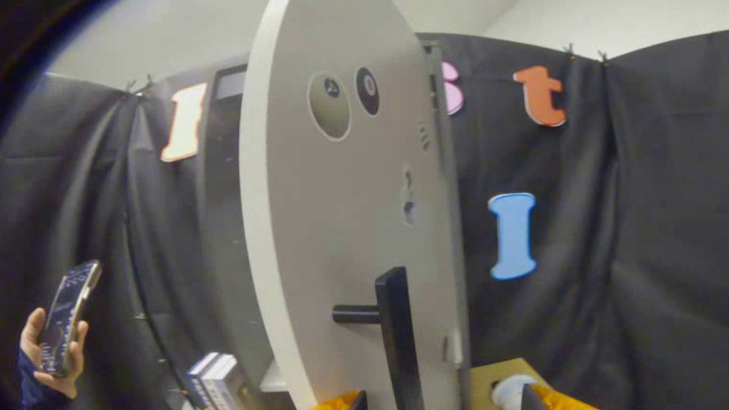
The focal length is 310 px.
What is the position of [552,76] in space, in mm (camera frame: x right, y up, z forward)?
(635, 602, 938)

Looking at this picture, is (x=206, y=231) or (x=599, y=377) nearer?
(x=206, y=231)

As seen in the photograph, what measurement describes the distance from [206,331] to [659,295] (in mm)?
1496

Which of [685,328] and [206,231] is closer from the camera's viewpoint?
[206,231]

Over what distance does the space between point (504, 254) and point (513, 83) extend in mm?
690

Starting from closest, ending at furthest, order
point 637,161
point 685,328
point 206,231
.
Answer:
point 206,231
point 685,328
point 637,161

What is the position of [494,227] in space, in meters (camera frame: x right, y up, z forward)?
(0.399, -0.073, 0.913)

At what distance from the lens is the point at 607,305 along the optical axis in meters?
0.877

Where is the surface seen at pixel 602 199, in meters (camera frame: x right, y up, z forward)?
(0.845, 0.072, 0.910)

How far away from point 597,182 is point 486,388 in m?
0.898

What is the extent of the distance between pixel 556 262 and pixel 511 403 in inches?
23.23

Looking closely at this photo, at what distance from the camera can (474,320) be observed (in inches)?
35.29

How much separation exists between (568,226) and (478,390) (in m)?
0.698

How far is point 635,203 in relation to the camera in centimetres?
81.2

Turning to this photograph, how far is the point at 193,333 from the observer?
81.2 centimetres

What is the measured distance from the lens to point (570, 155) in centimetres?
93.7

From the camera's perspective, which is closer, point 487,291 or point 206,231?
point 206,231

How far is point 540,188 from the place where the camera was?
92.9 centimetres

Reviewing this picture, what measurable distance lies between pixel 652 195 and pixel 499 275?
0.652 m

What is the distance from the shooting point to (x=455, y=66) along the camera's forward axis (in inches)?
36.87

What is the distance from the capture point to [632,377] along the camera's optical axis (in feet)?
2.196

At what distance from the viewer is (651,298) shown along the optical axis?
2.220 feet

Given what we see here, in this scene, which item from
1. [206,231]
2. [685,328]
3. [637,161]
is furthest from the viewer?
[637,161]
